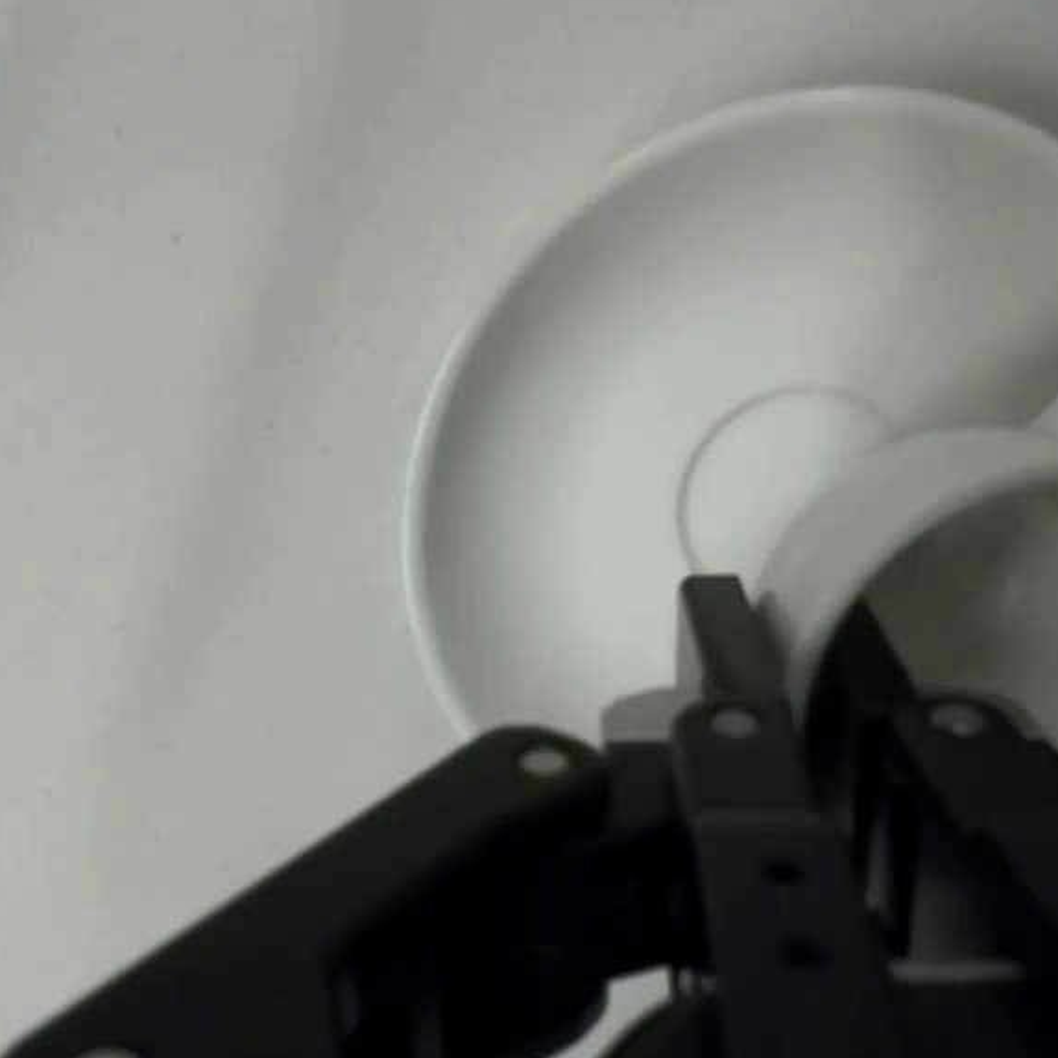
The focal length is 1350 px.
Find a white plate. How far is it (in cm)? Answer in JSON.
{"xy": [841, 277], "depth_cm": 19.2}
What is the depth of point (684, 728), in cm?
12.8
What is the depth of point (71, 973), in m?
0.222
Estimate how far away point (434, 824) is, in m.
0.111
